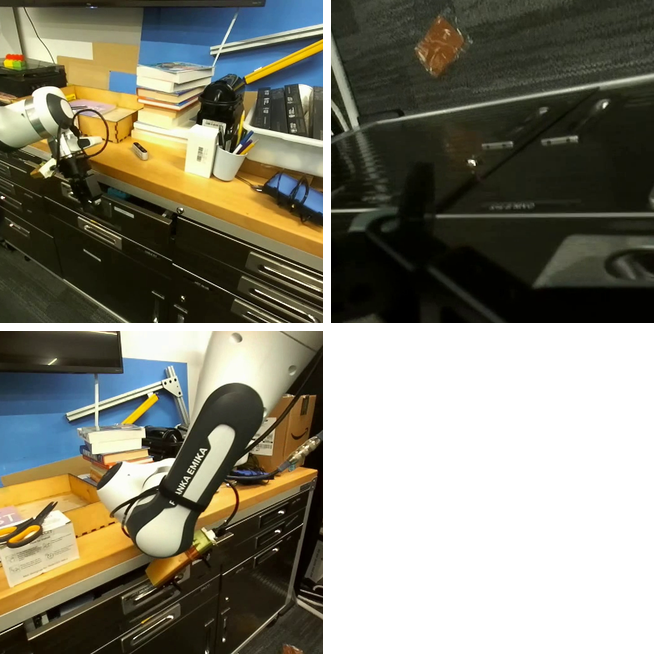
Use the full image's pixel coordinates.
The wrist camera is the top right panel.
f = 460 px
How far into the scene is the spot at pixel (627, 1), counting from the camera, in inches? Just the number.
39.3

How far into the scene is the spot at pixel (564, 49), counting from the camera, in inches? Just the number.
43.3

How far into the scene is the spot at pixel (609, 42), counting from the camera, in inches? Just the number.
41.2

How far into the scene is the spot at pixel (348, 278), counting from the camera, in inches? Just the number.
4.3

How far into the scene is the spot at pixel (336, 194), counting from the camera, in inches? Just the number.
22.9

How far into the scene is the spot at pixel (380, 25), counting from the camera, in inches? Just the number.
52.1

